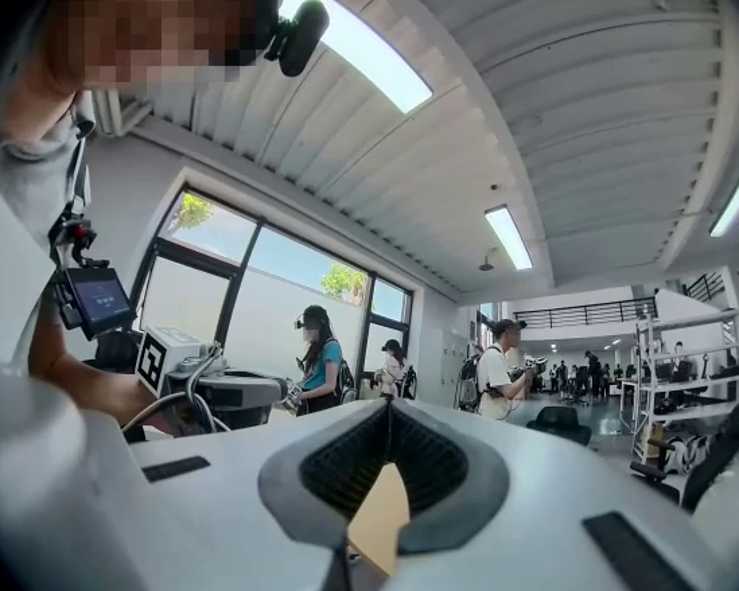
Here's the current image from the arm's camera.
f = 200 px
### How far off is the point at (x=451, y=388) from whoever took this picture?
2.8 m

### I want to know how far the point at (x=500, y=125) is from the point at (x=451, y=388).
3.2 m

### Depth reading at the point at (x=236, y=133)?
1.4 m

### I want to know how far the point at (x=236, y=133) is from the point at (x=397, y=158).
1.5 m

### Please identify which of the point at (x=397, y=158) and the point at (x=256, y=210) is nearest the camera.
the point at (x=397, y=158)

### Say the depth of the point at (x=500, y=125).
0.9 m

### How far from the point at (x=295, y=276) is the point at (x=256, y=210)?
0.8 m

